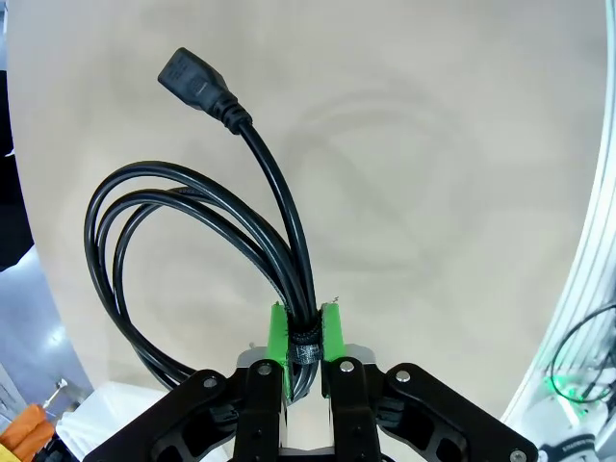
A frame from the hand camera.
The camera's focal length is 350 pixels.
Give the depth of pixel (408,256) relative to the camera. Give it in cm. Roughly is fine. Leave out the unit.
28
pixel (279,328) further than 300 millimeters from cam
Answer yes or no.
no
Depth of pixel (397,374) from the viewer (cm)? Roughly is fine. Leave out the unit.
10
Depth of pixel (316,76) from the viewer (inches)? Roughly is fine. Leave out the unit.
9
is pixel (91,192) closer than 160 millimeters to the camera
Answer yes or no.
no
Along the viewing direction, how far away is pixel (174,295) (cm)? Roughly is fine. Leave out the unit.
33
